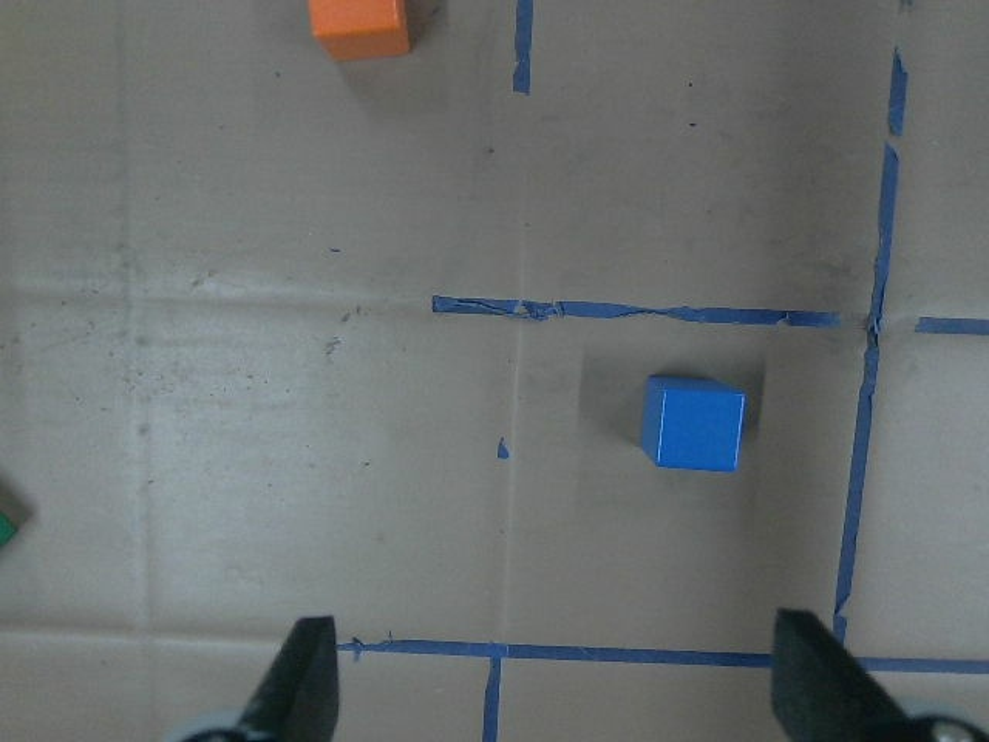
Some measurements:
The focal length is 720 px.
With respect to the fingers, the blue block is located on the right.
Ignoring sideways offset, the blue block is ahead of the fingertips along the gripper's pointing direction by 270 mm.
